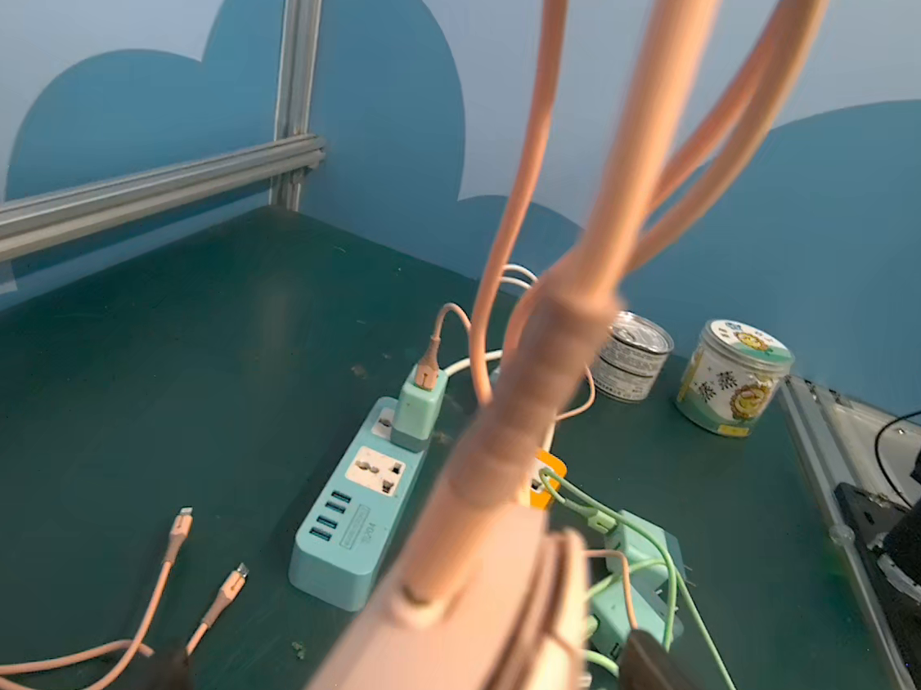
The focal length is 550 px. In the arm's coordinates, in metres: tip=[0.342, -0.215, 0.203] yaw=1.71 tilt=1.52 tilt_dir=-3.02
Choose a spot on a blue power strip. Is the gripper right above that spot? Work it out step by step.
Blue power strip: at (343, 532)
Spot straight below the gripper: (407, 641)
Gap right in the picture ≈ -0.005 m
Gap up in the picture ≈ 0.162 m
Picture right, in the arm's axes = (cos(yaw), sin(yaw)) = (cos(1.71), sin(1.71)) = (-0.139, 0.990)
Picture up, in the arm's axes = (-sin(yaw), cos(yaw)) = (-0.990, -0.139)
Move = gap right × picture right + gap up × picture up = -0.005 × (-0.139, 0.990) + 0.162 × (-0.990, -0.139) = (-0.160, -0.027) m
Goal = tip + move = (0.342, -0.215) + (-0.160, -0.027) = (0.182, -0.242) m
Length of the move = √((-0.160)² + (-0.027)²) = 0.162 m
Lined up (within 0.02 m)? 0.162 ≥ 0.02, so no
